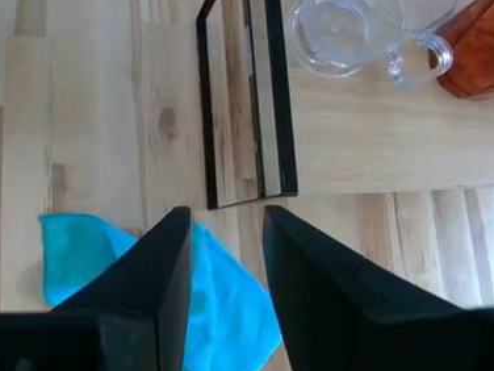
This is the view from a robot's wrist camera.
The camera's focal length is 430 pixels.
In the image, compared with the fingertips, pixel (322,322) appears lower.
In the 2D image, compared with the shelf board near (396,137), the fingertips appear lower.
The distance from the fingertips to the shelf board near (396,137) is 10 inches.
